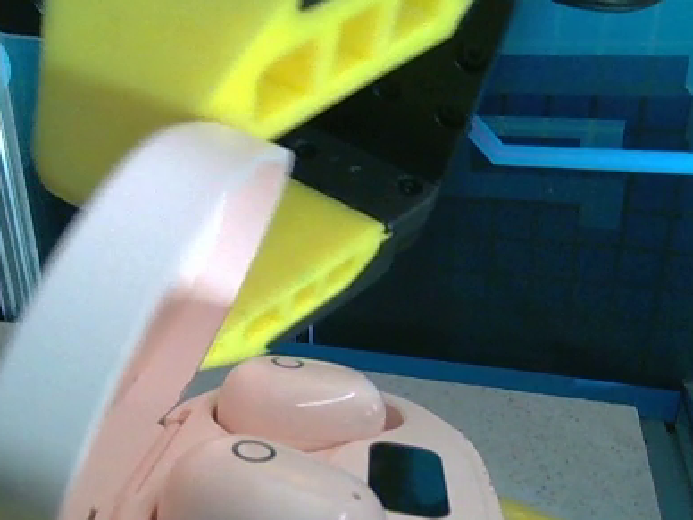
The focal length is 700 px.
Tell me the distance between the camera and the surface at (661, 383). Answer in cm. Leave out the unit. 67.0
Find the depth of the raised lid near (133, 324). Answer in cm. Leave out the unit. 5.2
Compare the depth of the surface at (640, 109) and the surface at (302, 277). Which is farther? surface at (640, 109)
